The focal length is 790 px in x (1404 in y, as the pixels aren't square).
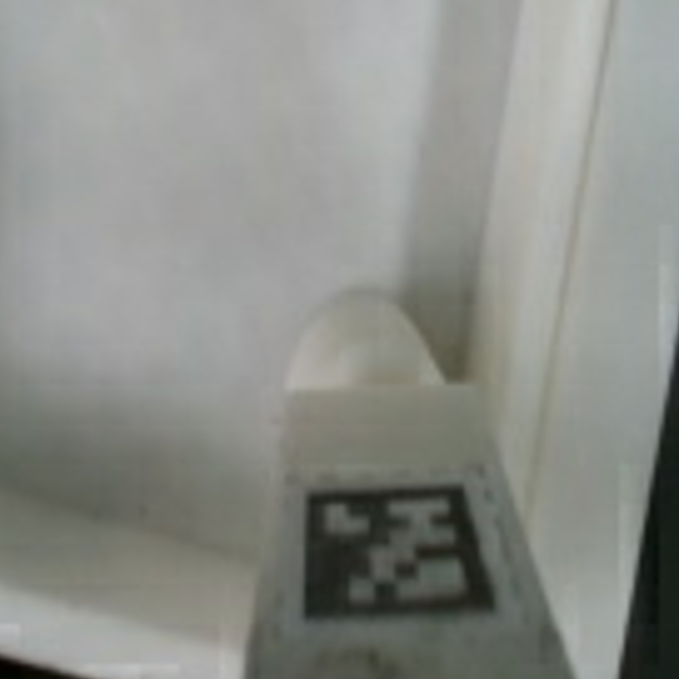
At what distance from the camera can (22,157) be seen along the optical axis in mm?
143

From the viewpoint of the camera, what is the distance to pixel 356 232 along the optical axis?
0.153m

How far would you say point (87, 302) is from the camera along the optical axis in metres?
0.147

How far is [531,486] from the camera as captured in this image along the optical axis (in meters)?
0.138

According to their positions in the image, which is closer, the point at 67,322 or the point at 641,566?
the point at 67,322

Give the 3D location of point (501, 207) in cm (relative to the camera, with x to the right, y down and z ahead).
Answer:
(3.1, -1.4, 14.9)

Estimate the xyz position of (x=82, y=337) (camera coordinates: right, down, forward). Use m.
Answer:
(-0.048, 0.000, 0.148)

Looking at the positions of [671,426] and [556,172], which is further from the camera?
[671,426]

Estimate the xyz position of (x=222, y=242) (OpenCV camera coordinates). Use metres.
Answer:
(-0.022, -0.010, 0.150)

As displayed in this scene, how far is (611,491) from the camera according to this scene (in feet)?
0.458

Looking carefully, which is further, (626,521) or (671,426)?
(671,426)

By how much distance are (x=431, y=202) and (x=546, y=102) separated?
2.8cm

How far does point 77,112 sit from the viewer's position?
0.144 m

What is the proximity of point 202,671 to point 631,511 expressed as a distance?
0.253ft

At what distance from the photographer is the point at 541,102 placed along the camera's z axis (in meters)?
0.136

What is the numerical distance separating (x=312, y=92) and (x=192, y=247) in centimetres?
2.8

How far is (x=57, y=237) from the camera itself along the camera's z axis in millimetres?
146

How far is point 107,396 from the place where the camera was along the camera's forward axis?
0.150 meters

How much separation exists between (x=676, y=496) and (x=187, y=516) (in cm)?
10.4

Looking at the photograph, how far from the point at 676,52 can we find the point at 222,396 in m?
0.088
